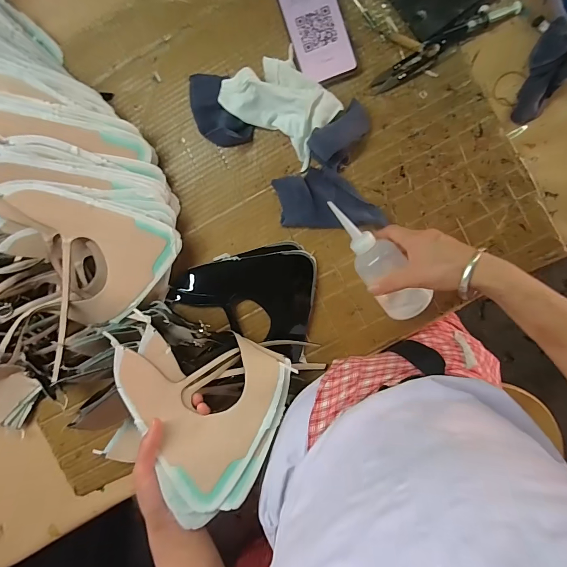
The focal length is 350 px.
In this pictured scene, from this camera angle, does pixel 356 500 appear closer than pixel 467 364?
Yes

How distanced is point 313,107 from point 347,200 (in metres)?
0.128

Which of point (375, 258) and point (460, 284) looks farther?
point (375, 258)

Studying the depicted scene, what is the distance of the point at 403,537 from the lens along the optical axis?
0.650 ft

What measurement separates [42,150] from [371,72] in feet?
1.424

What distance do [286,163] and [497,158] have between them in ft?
0.928

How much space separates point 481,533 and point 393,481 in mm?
62

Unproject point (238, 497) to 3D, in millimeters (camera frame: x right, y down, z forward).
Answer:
(-51, 239, 400)

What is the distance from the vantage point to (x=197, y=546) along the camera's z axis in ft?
1.254

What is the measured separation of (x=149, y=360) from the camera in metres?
0.418

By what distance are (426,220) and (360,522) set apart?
0.378 m

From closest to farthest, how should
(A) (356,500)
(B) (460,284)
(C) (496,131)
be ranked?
(A) (356,500) < (B) (460,284) < (C) (496,131)

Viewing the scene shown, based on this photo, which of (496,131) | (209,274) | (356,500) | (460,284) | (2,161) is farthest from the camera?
(209,274)

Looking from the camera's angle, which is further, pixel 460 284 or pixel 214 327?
pixel 214 327

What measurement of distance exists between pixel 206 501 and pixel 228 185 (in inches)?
15.47

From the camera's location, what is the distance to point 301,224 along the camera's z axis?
48.6cm

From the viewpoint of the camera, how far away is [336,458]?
0.985ft

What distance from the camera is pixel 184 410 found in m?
0.421

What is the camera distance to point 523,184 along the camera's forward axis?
0.460 m

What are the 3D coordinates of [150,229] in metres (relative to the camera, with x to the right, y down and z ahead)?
(-0.178, -0.073, 0.458)

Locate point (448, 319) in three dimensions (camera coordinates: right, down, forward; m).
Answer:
(0.268, 0.058, 0.564)

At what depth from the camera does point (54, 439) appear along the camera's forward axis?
55.5 cm

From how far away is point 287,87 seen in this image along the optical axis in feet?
1.494
